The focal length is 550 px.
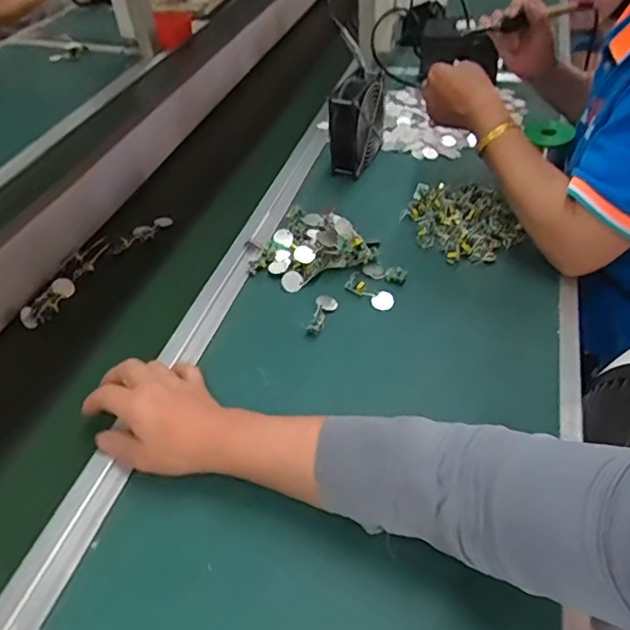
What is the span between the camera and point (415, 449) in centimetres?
39.2

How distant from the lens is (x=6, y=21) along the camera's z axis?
157.4 centimetres

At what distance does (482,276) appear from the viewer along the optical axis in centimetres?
65.5

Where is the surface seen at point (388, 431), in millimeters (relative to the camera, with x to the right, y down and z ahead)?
(56, 89, 413)

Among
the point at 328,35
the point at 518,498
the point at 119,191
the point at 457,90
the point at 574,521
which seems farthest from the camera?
the point at 328,35

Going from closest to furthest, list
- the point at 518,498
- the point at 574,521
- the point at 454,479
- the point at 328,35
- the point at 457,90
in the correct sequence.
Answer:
the point at 574,521 → the point at 518,498 → the point at 454,479 → the point at 457,90 → the point at 328,35

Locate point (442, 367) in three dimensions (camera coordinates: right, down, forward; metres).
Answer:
(0.138, 0.056, 0.584)

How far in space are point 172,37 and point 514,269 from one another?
1151 mm

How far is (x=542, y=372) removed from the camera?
1.890 ft

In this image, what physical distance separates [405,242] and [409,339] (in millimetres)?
167

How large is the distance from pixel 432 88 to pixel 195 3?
103.5 cm

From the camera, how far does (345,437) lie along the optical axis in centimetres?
42.0

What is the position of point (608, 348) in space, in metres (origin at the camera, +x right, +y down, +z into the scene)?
(0.402, 0.046, 0.739)

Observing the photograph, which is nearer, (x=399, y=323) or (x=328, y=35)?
(x=399, y=323)

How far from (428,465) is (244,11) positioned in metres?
1.415

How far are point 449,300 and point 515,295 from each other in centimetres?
7.5

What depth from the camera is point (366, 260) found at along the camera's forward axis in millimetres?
691

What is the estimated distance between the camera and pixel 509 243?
68.2cm

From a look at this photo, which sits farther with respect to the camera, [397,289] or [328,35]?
[328,35]

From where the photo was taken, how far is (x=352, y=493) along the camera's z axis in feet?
1.318

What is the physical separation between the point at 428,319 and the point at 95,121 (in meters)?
0.754

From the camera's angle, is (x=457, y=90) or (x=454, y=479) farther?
(x=457, y=90)

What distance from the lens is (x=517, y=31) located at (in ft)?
2.523
